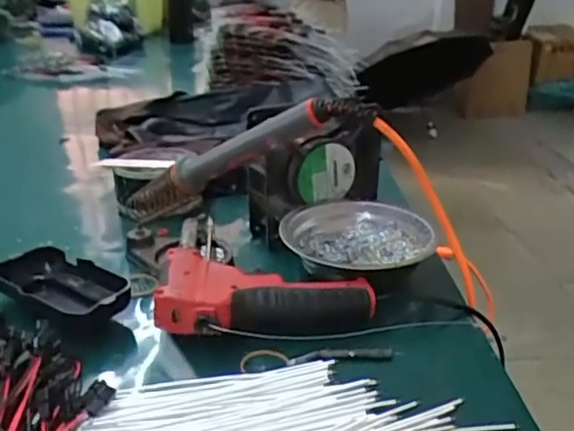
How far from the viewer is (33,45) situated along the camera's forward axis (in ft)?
6.699

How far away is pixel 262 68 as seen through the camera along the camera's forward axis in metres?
0.954

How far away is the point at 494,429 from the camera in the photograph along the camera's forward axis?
0.338m

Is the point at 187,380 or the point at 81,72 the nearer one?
the point at 187,380

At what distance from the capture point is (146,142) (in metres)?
0.763

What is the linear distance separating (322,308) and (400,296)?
0.223 ft

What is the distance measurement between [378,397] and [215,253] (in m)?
0.220

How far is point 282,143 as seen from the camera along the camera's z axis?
0.386 m

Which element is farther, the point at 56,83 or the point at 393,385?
the point at 56,83

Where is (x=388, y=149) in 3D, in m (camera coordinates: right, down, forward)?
(0.094, -0.061, 0.552)

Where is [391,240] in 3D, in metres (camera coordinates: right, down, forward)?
(0.091, 0.022, 0.522)

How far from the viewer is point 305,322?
15.75 inches

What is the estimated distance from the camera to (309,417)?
34.3cm

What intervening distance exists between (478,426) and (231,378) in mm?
148

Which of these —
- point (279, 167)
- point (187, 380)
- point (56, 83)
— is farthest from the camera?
point (56, 83)

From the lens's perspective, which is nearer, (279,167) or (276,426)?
(276,426)

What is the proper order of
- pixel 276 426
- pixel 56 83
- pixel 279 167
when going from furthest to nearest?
1. pixel 56 83
2. pixel 279 167
3. pixel 276 426

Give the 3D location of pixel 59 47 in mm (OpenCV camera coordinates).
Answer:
(-643, -476, 1759)

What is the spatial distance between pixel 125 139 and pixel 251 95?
20.7 cm

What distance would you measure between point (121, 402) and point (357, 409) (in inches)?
5.39

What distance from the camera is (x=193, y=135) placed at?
0.842 meters

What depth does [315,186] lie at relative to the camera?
53.2cm

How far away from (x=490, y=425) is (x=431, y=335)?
8.7 centimetres
